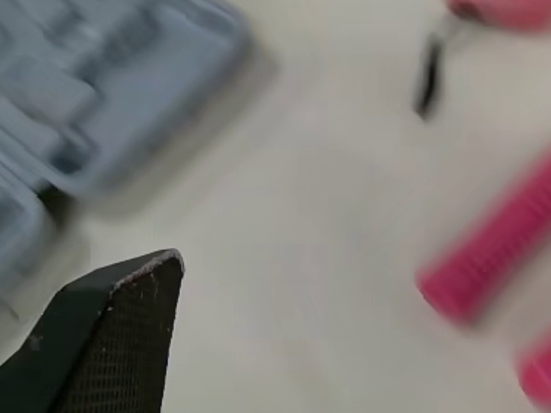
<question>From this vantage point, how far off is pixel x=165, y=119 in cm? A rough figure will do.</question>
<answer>27 cm</answer>
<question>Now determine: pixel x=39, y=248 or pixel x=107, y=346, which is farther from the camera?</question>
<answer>Pixel x=39, y=248</answer>
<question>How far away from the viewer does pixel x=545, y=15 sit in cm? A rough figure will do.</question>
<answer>26 cm</answer>
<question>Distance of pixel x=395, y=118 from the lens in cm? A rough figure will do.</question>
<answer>26 cm</answer>
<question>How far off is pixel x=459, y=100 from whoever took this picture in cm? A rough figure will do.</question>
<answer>26 cm</answer>
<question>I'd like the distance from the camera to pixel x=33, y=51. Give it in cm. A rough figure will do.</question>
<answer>33 cm</answer>
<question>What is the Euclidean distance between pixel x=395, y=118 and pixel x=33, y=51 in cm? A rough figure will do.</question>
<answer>20 cm</answer>
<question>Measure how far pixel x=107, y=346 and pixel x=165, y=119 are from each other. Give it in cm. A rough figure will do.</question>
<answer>21 cm</answer>
